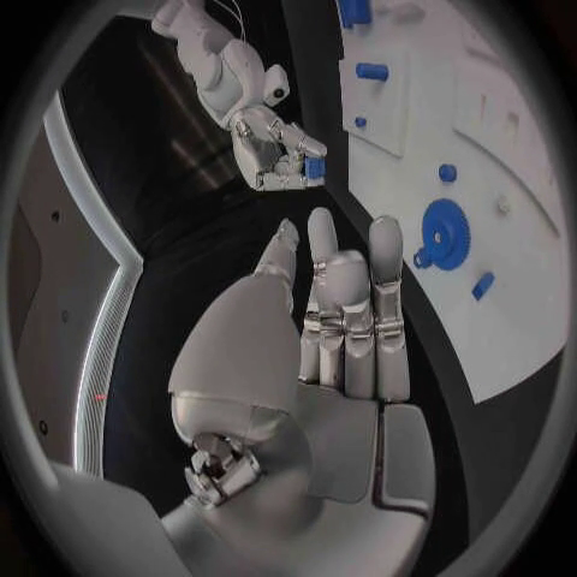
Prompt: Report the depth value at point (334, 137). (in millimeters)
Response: 316 millimeters

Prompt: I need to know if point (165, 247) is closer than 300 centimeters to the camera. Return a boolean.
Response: True

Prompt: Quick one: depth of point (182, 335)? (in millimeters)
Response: 869 millimeters

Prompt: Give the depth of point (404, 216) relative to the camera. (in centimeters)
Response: 19 centimeters

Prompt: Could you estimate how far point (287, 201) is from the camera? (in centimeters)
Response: 124 centimeters

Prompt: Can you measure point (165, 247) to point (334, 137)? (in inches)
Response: 74 inches

